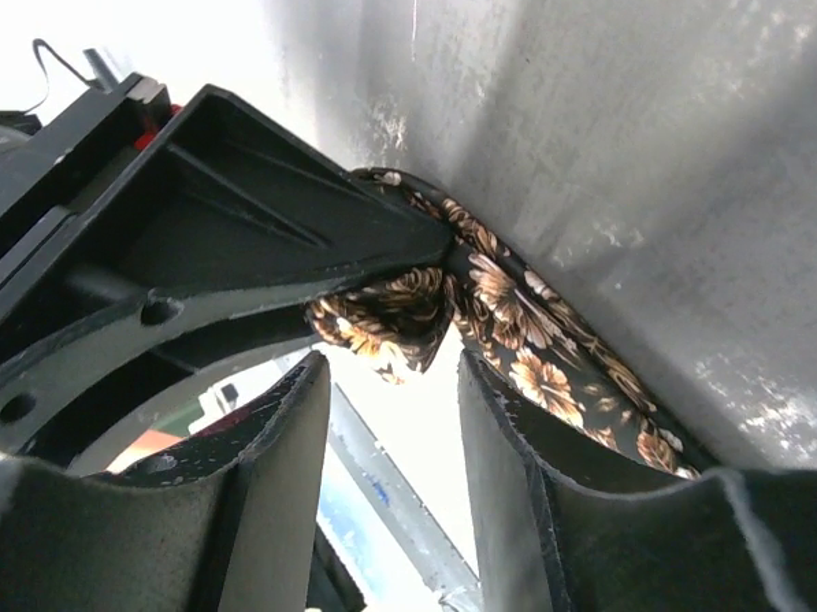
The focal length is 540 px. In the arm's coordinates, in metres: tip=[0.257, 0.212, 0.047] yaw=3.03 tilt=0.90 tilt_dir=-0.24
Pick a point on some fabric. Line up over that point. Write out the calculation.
Fabric: at (509, 316)
Where the gripper would land: (394, 360)
Offset right in the image ~ 0.016 m
Offset up in the image ~ 0.013 m
Image right, in the arm's axes = (cos(yaw), sin(yaw)) = (cos(3.03), sin(3.03)) = (-0.994, 0.111)
Image up, in the arm's axes = (-sin(yaw), cos(yaw)) = (-0.111, -0.994)
Move = offset right * image right + offset up * image up = 0.016 * (-0.994, 0.111) + 0.013 * (-0.111, -0.994) = (-0.017, -0.011) m
New position = tip + move = (0.257, 0.212) + (-0.017, -0.011) = (0.240, 0.201) m
Distance to move = sqrt((-0.017)**2 + (-0.011)**2) = 0.02025 m
Lined up to begin with (within 0.02 m)? 0.02025 >= 0.02, so no
